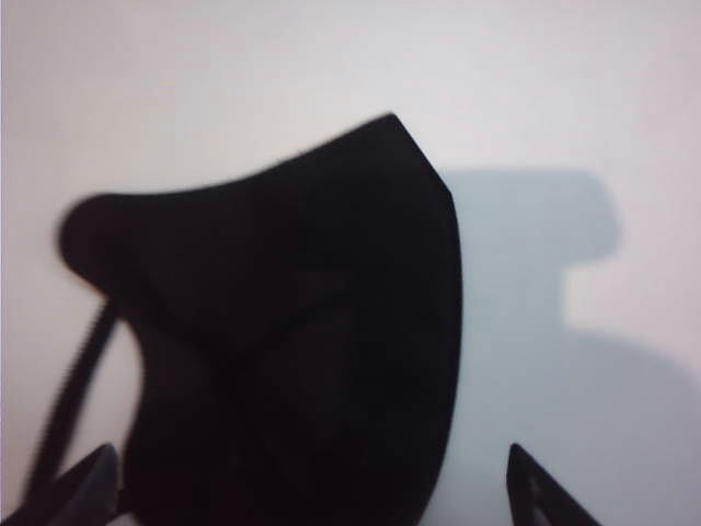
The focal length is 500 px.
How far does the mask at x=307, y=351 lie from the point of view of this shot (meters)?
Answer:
Approximately 0.135 m.
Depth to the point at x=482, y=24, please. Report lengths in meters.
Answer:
It's roughly 0.142 m from the lens.
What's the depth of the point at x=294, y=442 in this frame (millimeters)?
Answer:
I'd estimate 132 mm.
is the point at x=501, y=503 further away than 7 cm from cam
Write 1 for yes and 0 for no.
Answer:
1
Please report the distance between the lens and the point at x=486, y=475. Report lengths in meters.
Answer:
Roughly 0.129 m.
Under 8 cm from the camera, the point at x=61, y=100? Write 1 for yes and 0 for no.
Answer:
0
